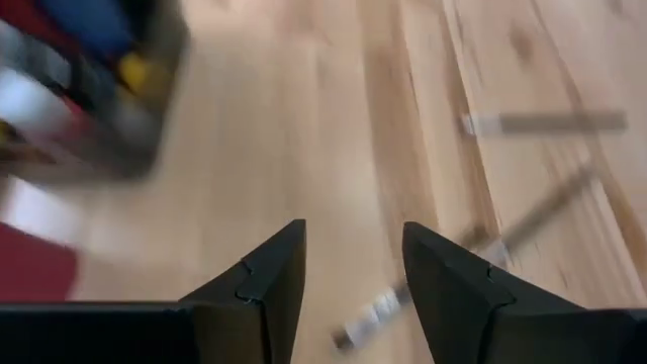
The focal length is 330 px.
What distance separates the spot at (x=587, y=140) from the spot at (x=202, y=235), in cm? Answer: approx. 33 cm
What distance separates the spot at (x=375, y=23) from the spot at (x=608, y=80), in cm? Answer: approx. 22 cm
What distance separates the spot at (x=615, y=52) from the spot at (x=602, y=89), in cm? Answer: approx. 5 cm
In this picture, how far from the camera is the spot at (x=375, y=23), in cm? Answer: approx. 33 cm
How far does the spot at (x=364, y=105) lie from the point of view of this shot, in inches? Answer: approx. 12 in
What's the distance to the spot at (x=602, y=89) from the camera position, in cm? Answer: approx. 30 cm
